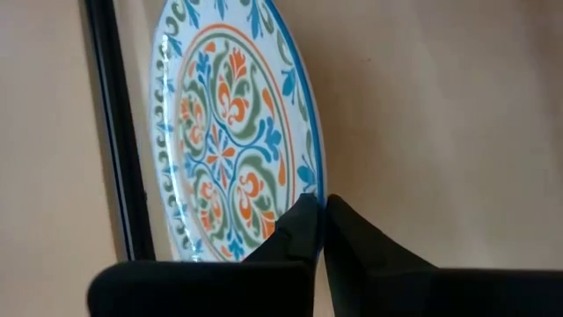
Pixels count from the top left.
> How do the point at x=449, y=136 and the point at x=361, y=261 compare, which is closer to the camera?
point at x=361, y=261
> How far off is the point at x=318, y=22 from whoever took this picture (mm)?
177
> I need the actual distance from the point at x=449, y=136 to the point at x=311, y=77, not the on-screen one. Measure in mm.
87
> Need depth of the point at x=381, y=225 from the camera. Measure in mm.
161
> Which one is closer to the lens, the point at x=474, y=74 or the point at x=311, y=77, in this image?
point at x=474, y=74
> From the point at x=381, y=225, how far is the point at x=415, y=107 (mm)?
67
> From the camera, how far is the point at x=415, y=107 (mm)?
148
